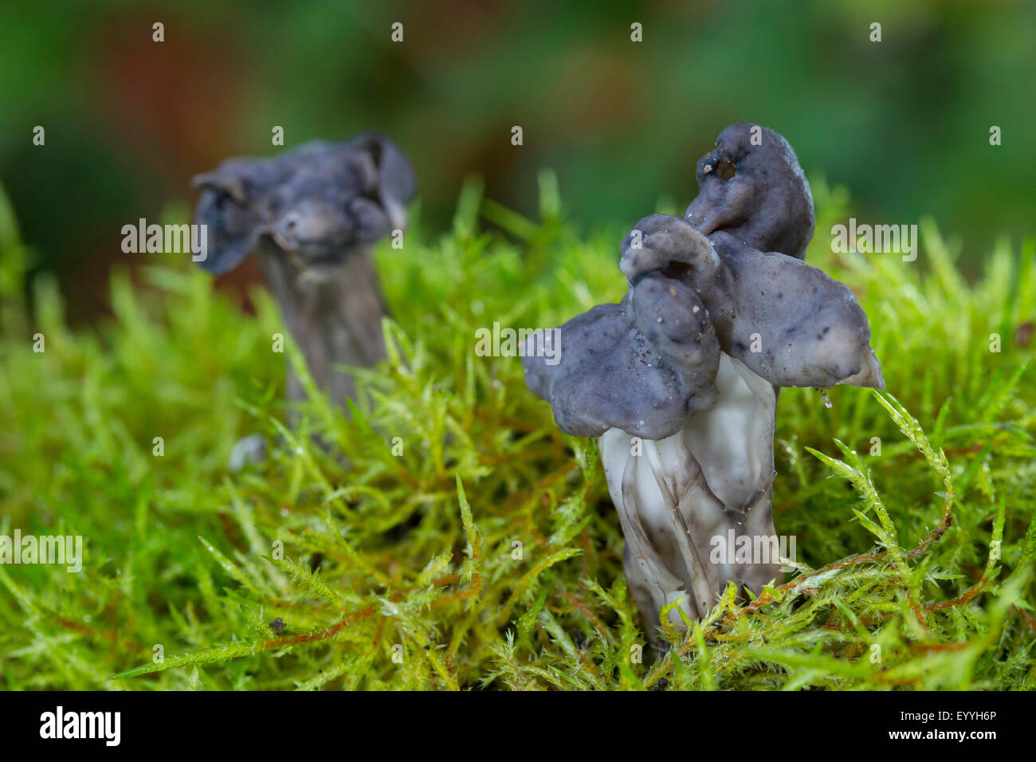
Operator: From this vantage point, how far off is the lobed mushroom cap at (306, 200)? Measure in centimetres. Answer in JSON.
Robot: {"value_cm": 17.2}
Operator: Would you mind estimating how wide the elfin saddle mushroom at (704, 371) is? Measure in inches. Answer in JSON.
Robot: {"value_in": 1.5}
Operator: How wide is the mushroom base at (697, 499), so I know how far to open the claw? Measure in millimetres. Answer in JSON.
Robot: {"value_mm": 20}
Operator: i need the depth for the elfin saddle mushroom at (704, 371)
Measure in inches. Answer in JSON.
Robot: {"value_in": 5.0}
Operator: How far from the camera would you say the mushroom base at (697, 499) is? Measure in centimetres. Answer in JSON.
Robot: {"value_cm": 13.7}
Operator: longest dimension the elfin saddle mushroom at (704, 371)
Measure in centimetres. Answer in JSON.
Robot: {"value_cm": 5.7}
